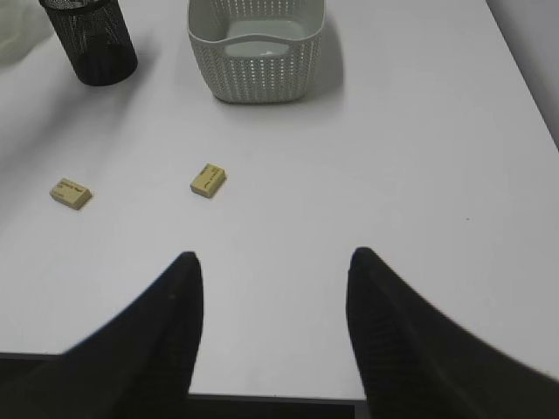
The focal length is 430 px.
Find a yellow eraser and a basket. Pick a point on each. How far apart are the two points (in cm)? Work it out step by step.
Yellow eraser: pixel (212, 176), depth ≈ 41.3 cm
Basket: pixel (258, 35), depth ≈ 42.3 cm
Gap across the image ≈ 14.6 cm
Depth gap = 42.3 − 41.3 = 1.0 cm
Total distance = √(gap across the image² + depth gap²) = √(14.6² + 1.0²) = 14.6 cm
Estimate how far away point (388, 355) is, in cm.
8.7
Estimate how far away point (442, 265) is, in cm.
35.7
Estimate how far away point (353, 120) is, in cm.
46.8
